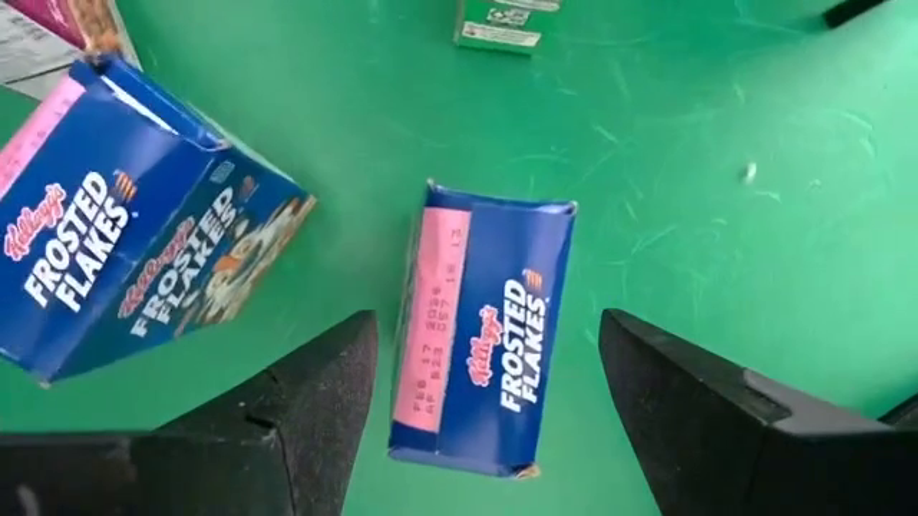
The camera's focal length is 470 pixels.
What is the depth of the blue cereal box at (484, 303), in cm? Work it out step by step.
Real size ~ 6.9 cm
Endpoints: (460, 469), (500, 199)
Apparent size = sqrt((500 - 460)**2 + (469 - 199)**2) = 273 px
Distance = focal length * real size / apparent size = 470 * 6.9 / 273 = 11.9 cm
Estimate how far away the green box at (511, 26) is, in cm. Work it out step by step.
Real size ~ 4.4 cm
Endpoints: (456, 26), (552, 26)
Apparent size = 552 - 456 = 96 px
Distance = focal length * real size / apparent size = 470 * 4.4 / 96 = 21.5 cm
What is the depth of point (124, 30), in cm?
22.3
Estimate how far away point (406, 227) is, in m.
0.240
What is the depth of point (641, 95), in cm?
25.2
